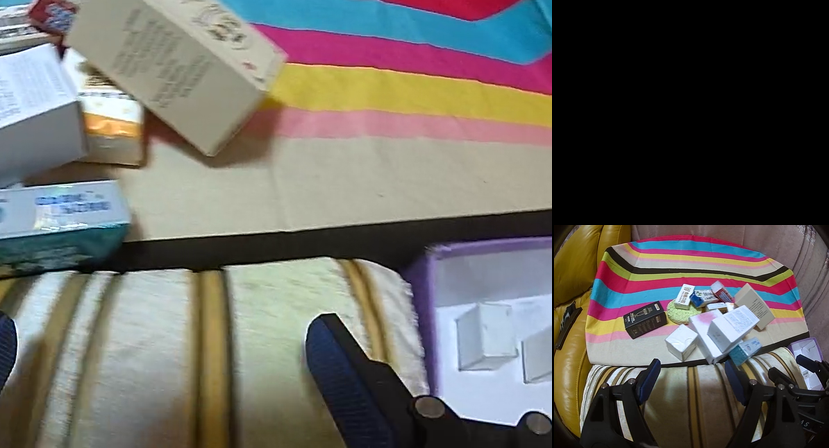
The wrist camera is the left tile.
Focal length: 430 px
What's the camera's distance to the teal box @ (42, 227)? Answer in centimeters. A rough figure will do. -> 14cm
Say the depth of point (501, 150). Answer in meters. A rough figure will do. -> 0.30m
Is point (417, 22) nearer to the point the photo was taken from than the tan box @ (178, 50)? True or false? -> False
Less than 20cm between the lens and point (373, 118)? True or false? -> False
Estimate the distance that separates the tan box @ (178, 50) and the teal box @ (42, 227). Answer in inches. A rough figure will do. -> 4in
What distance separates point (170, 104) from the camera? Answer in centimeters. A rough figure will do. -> 20cm
